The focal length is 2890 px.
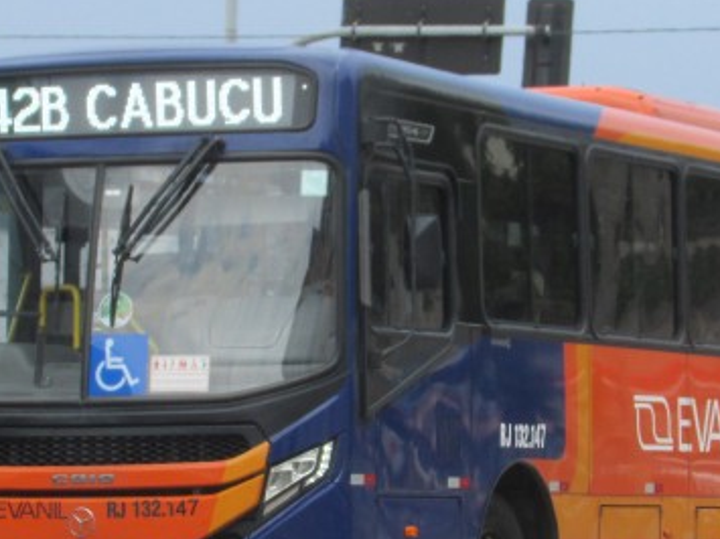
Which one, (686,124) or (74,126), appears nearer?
(74,126)

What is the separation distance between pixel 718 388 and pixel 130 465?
517cm

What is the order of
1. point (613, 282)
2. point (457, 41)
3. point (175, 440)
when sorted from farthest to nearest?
point (457, 41) > point (613, 282) > point (175, 440)

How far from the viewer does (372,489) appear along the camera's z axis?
14476 mm

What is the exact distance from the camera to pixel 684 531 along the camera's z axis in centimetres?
1771

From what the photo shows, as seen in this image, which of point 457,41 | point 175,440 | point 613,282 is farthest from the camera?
point 457,41

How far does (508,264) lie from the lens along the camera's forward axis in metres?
15.9

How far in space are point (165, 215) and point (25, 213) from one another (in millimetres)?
794

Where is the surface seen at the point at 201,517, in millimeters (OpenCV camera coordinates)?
(-781, 1226, 14287)

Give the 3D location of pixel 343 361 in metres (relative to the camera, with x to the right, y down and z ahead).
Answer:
(-0.08, 0.46, 14.29)

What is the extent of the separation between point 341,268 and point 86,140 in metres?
1.60

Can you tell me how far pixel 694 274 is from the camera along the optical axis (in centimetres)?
1798

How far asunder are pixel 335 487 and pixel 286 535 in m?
0.34

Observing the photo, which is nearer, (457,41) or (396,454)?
(396,454)

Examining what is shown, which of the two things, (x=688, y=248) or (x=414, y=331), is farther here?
(x=688, y=248)

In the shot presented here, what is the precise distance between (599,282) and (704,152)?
1872mm

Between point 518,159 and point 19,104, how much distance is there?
9.40 ft

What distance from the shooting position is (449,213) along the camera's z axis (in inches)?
608

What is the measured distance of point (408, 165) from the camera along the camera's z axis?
1489 centimetres

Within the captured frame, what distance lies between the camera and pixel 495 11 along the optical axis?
33.2 m

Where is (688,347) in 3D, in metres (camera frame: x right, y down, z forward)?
(2.04, 0.48, 17.90)

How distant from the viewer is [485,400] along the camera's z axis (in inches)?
614

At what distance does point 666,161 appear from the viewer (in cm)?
1785
